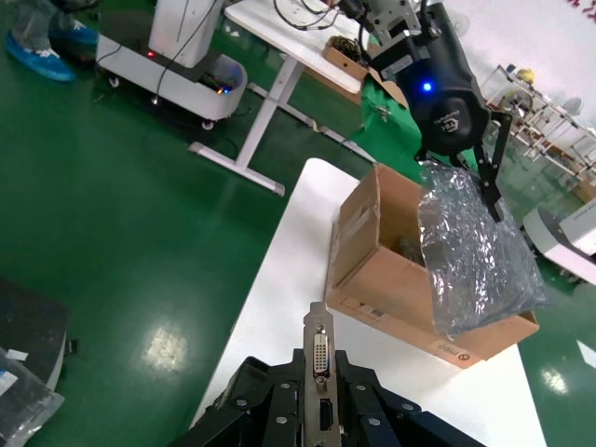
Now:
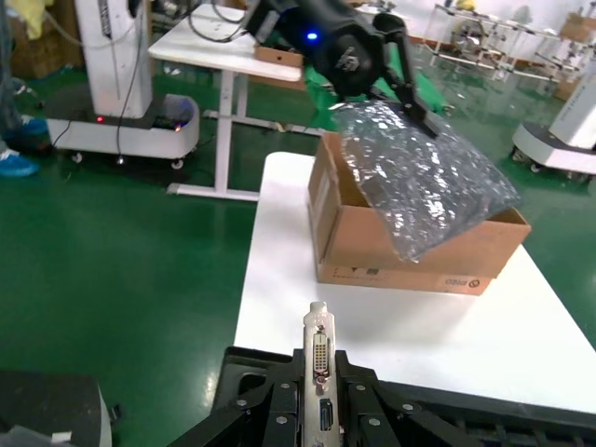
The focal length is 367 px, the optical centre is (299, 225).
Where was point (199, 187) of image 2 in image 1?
[221, 155]
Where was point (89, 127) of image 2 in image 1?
[138, 57]
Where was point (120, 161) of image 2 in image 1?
[154, 101]
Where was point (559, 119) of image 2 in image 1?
[572, 218]
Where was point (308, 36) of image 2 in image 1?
[424, 86]
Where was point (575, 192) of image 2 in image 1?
[561, 289]
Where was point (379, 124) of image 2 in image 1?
[459, 192]
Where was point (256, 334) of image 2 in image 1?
[253, 335]
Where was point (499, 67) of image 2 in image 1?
[534, 146]
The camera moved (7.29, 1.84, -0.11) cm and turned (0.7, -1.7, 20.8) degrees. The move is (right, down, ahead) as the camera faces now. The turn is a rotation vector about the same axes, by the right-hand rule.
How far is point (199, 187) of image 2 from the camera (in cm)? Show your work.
Same point in image 1: (221, 155)
Lens distortion: small
Without the rotation = (221, 155) rotated by (-0.7, 1.7, -20.8) degrees = (213, 190)
Shift in x = 213 − 199 = 14 px
Pixels from centre = 213 − 299 = -86 px
Depth = (focal length × move right − pixels from centre × move ahead) ÷ shift = (367 × 7.29 − (-86) × (-0.11)) ÷ 14 = (2675.43 − 9.46) ÷ 14 = 2665.97 ÷ 14 = 190.4 cm
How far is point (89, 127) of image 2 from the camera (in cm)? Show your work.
Same point in image 1: (138, 57)
Lens distortion: small
Without the rotation = (138, 57) rotated by (-0.7, 1.7, -20.8) degrees = (104, 129)
Shift in x = 104 − 89 = 15 px
Pixels from centre = 104 − 299 = -195 px
Depth = (focal length × move right − pixels from centre × move ahead) ÷ shift = (367 × 7.29 − (-195) × (-0.11)) ÷ 15 = (2675.43 − 21.45) ÷ 15 = 2653.98 ÷ 15 = 176.9 cm
